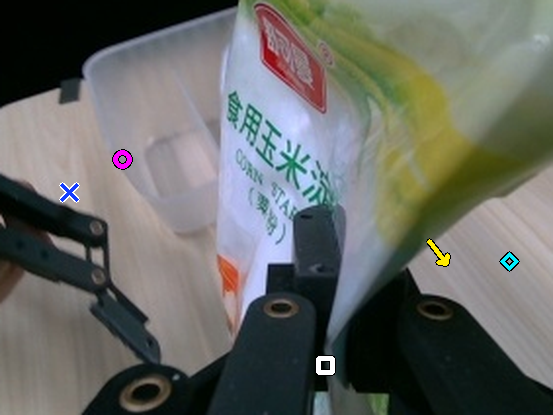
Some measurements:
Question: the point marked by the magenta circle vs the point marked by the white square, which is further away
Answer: the point marked by the magenta circle

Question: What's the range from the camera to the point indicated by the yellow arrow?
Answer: 286 mm

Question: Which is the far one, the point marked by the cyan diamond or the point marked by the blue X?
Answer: the point marked by the blue X

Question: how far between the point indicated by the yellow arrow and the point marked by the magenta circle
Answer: 231 mm

